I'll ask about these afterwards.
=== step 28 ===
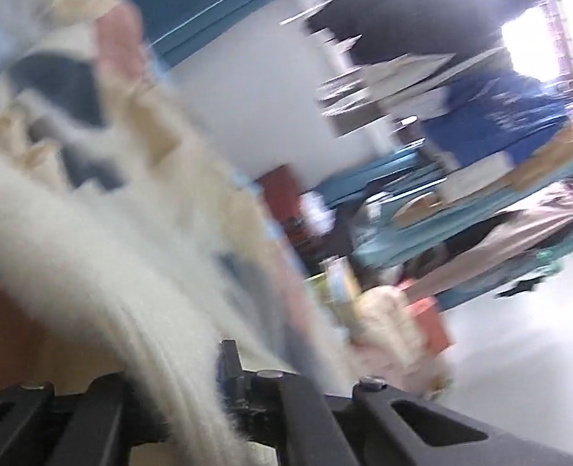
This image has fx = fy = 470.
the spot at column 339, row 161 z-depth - 2.73m.
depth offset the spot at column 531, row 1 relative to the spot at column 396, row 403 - 1.30m.
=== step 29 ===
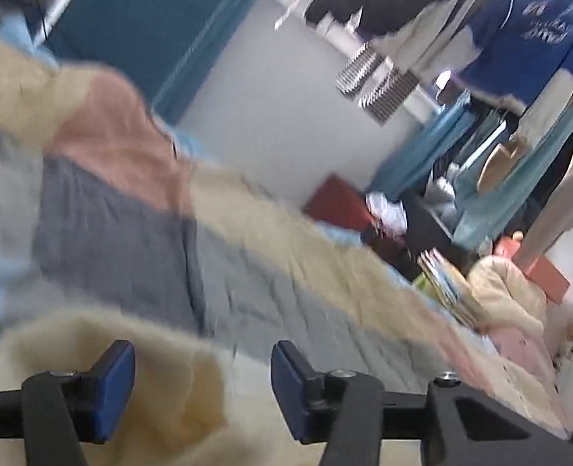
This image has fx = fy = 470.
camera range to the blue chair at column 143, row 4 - 1.09m.
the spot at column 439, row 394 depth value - 0.09m.
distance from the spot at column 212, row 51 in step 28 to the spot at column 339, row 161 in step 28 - 0.95m.
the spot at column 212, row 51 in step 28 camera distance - 2.29m.
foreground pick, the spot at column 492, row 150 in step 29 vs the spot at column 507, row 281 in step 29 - The spot at column 492, row 150 in step 29.
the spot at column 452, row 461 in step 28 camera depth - 0.07m.
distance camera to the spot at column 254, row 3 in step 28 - 2.10m.
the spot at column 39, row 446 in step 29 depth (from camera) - 0.06m.
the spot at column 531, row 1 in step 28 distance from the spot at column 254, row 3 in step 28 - 1.28m.
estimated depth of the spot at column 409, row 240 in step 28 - 1.88m.
